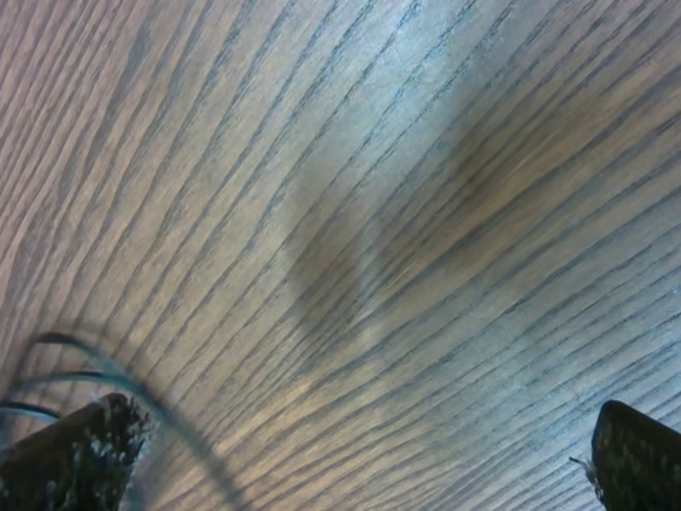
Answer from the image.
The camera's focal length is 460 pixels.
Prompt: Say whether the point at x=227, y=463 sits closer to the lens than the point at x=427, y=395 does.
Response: no

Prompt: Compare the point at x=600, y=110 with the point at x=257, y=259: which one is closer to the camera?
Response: point at x=600, y=110

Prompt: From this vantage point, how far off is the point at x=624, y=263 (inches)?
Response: 5.2

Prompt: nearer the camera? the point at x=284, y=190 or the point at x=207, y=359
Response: point at x=284, y=190

